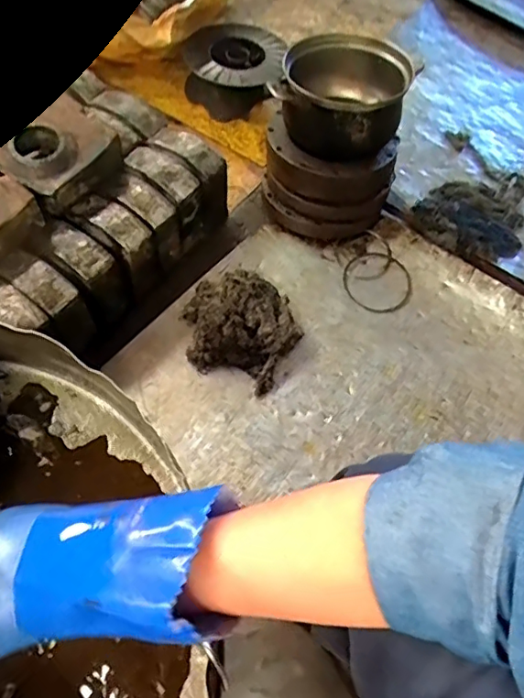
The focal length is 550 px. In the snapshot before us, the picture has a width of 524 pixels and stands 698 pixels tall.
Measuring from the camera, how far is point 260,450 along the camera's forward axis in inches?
33.28

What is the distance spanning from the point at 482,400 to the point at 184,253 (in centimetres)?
58.0

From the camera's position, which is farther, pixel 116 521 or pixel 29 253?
pixel 29 253

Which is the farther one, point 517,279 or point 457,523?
point 517,279

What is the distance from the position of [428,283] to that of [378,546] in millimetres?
753

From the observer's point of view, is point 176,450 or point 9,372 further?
point 176,450

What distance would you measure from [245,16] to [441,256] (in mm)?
1084

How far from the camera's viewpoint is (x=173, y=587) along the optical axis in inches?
10.75

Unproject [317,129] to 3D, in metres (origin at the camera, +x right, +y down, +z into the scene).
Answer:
(0.094, -0.374, 0.935)

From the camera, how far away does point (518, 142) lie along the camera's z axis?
112.1cm

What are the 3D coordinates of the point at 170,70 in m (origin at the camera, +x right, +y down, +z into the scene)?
(-0.232, -0.709, 1.395)

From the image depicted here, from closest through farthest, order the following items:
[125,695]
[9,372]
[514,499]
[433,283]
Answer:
[514,499] → [125,695] → [9,372] → [433,283]

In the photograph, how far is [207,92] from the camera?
1.275m

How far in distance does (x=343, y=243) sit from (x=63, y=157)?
503 mm

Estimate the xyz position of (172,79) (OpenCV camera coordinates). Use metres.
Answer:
(-0.229, -0.692, 1.407)

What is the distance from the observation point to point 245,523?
0.309 meters

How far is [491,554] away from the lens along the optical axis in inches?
9.98

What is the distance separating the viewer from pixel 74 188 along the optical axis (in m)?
0.908

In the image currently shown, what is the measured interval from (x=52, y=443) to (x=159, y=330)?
0.389m

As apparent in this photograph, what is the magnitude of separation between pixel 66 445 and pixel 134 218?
18.06 inches

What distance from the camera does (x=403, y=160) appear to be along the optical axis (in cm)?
112.4

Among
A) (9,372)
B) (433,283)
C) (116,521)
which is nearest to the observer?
(116,521)

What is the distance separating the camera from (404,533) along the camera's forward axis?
273 mm
